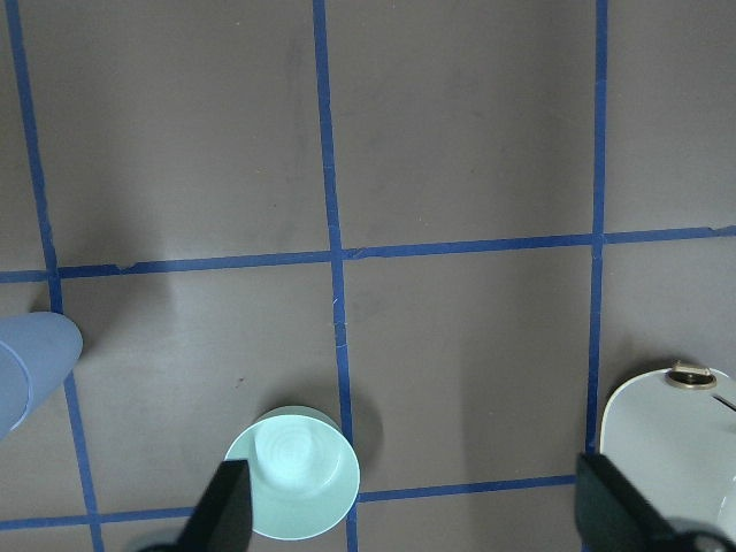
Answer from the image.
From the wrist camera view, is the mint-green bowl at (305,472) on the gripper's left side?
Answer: yes
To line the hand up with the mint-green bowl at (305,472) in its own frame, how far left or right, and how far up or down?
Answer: left by 7.6 cm, then down by 16.1 cm
